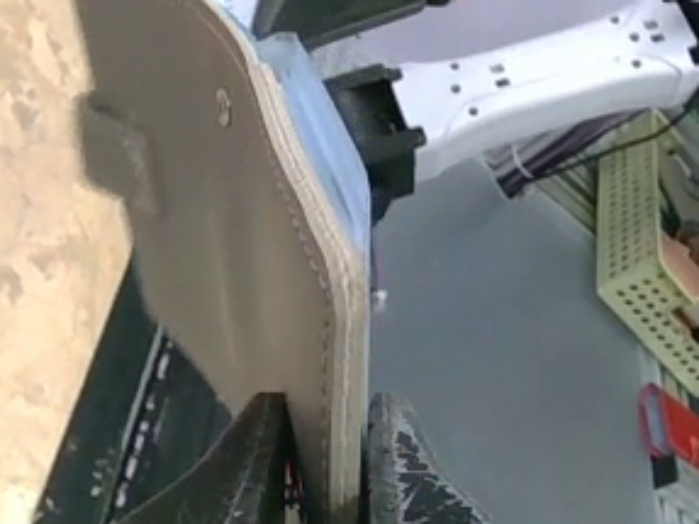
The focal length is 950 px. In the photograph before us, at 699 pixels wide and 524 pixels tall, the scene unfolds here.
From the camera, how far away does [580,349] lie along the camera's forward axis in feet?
2.985

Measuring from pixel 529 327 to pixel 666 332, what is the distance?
0.196m

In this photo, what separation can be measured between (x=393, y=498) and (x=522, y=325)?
2.557 feet

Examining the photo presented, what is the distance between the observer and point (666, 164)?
1.115 meters

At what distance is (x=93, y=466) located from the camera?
51.3cm

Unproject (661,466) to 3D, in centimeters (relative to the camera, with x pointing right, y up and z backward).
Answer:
(29.8, -19.5, -89.3)

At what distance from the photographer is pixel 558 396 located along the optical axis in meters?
0.846

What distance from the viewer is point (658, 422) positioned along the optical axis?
0.915 meters

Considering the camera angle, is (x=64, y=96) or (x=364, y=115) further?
(x=64, y=96)

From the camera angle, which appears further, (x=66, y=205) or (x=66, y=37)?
(x=66, y=37)

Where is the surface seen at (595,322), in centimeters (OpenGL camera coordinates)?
(25.1, -6.2, -95.7)

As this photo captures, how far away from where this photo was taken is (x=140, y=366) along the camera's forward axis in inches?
22.16

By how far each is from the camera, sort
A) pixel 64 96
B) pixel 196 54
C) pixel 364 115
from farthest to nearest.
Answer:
pixel 64 96 → pixel 364 115 → pixel 196 54

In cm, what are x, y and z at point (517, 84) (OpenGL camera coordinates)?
(10.3, 10.9, -57.6)

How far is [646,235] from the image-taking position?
968 mm

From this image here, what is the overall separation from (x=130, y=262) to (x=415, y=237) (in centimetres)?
28.6

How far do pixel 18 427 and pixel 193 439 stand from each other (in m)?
0.106

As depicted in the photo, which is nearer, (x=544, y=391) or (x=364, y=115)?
(x=364, y=115)

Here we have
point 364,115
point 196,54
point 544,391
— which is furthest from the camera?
point 544,391

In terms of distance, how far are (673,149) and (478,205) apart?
37.4cm

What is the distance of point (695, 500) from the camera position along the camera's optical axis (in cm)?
89.7

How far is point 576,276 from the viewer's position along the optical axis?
975mm

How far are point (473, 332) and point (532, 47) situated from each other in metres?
0.289
